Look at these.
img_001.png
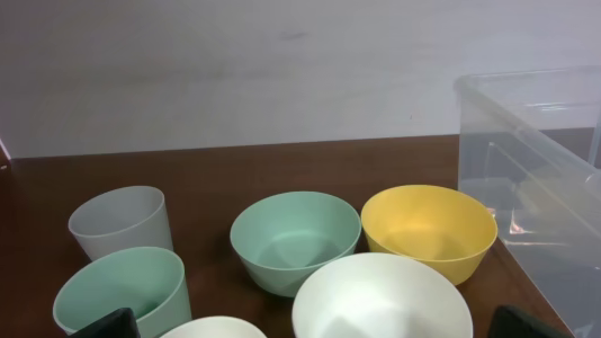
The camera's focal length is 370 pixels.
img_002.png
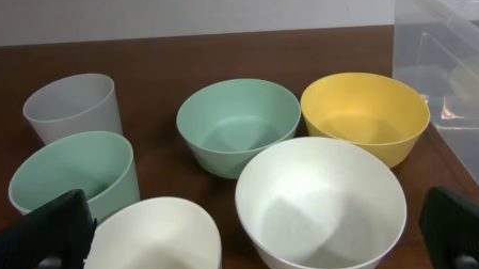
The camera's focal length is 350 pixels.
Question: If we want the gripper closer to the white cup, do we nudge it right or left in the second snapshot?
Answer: left

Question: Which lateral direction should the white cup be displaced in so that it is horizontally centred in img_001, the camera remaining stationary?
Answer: right

